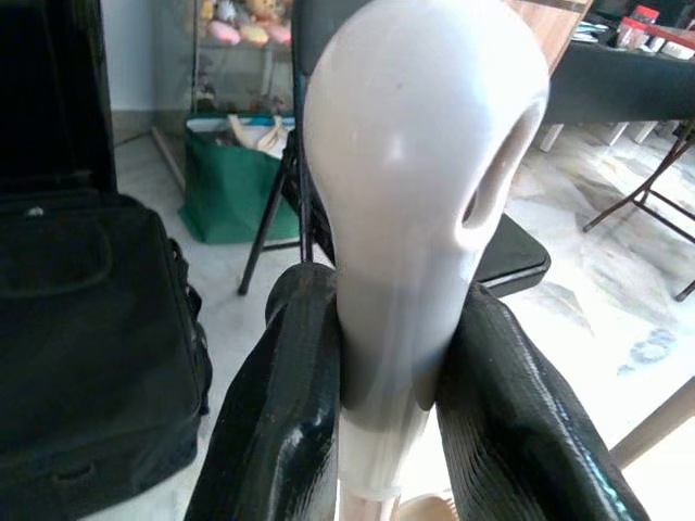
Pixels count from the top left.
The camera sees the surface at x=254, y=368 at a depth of 6.6 cm.
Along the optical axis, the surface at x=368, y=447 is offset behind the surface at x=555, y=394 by 3.7 cm.
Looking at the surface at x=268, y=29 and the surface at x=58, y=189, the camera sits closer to the surface at x=58, y=189.
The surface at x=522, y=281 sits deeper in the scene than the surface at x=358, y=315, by 67.4 cm.
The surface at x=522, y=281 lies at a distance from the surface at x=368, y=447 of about 70.6 cm.
